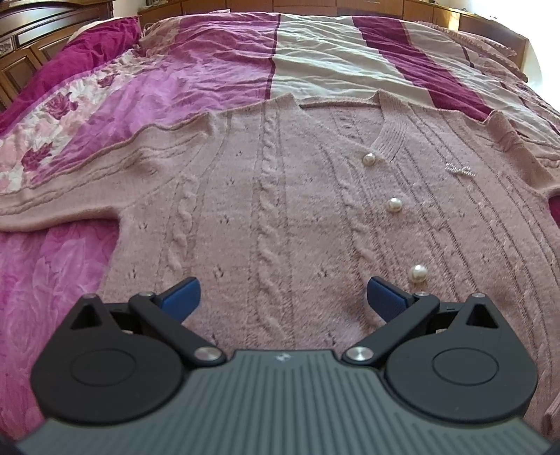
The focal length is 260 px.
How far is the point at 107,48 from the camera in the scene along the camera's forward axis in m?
0.709

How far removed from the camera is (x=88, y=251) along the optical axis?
191mm

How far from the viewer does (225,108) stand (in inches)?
15.25

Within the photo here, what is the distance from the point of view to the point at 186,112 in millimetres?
380

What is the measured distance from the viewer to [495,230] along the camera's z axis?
0.602 ft

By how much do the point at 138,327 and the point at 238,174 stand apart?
0.192 meters

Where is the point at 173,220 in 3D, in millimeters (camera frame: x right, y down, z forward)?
(-97, 4, 215)

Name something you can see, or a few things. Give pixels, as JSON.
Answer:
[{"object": "dark wooden headboard", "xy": [38, 42]}, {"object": "dusty-pink cable-knit cardigan", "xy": [273, 195]}]

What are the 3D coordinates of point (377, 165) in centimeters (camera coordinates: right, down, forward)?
(9.5, -5.1, 25.0)

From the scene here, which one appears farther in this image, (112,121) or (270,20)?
(270,20)

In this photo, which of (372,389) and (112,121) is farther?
(112,121)

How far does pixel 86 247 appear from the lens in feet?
0.637

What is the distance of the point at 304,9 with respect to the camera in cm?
169.0

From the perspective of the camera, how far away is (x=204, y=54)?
64.2 centimetres

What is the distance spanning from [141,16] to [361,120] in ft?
8.268

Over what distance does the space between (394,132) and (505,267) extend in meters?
0.209

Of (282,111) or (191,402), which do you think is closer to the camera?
(191,402)

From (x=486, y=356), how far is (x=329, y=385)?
0.044 metres
